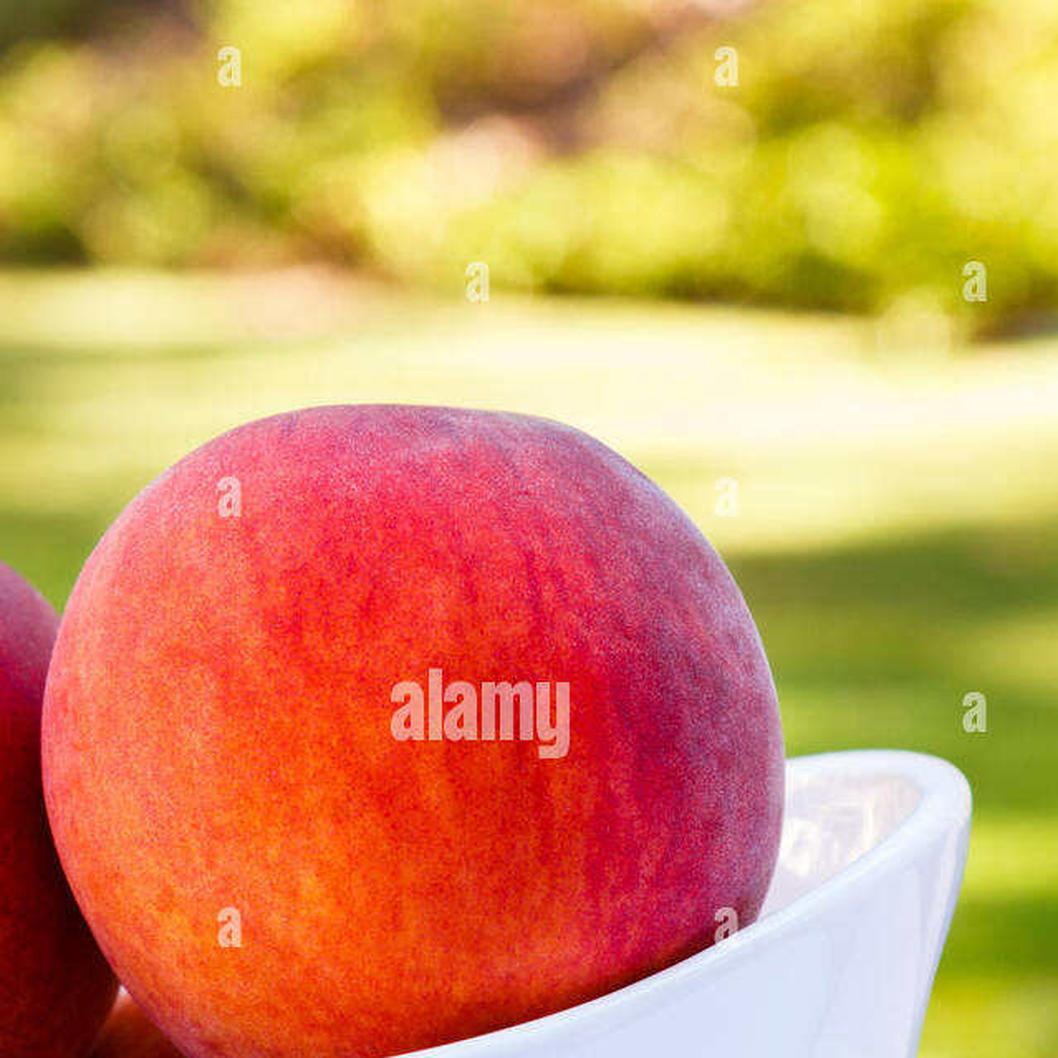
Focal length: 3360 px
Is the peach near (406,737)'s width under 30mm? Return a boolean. False
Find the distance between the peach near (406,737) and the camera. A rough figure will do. Estimated at 334mm.
